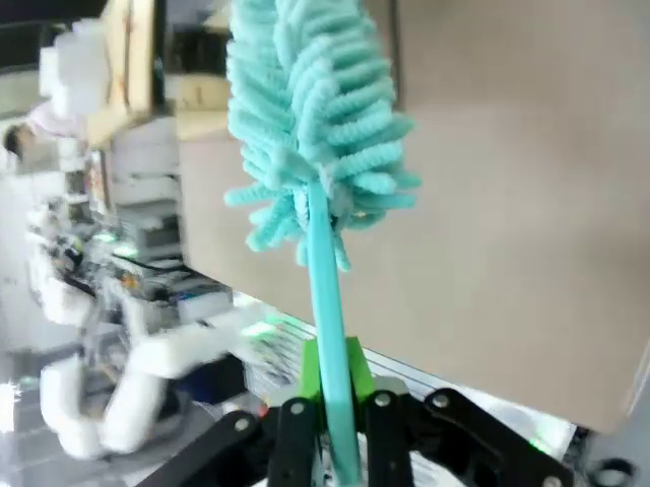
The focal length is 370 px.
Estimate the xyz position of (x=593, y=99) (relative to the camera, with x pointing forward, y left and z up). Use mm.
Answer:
(295, -288, 161)

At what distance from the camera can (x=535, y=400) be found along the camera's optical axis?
41.1 cm

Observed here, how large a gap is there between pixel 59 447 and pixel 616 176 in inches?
199.52

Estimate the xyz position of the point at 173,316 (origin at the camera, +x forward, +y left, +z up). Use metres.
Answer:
(2.560, 1.143, -0.495)

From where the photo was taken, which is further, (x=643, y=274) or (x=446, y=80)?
(x=446, y=80)

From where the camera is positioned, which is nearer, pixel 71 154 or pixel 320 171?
pixel 320 171

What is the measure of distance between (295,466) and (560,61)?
43.9 cm

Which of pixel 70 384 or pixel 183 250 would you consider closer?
pixel 70 384

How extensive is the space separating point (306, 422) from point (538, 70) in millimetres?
422

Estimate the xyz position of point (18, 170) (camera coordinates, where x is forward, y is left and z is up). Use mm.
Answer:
(4407, 5039, 1301)

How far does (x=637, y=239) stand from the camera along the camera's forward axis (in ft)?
0.958

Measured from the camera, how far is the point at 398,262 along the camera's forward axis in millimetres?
543

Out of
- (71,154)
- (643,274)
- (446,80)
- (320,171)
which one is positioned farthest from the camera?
(71,154)

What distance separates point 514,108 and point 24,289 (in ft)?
23.022

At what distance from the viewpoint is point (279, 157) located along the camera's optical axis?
5.77 inches

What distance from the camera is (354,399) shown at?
0.126 metres

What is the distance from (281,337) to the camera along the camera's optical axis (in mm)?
1072

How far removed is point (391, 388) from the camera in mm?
124

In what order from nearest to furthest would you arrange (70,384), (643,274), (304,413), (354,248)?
1. (304,413)
2. (643,274)
3. (354,248)
4. (70,384)

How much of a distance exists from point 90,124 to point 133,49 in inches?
12.04

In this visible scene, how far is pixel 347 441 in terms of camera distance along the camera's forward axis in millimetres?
116

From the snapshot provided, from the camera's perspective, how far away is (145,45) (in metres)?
0.250

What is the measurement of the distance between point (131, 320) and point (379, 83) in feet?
9.271
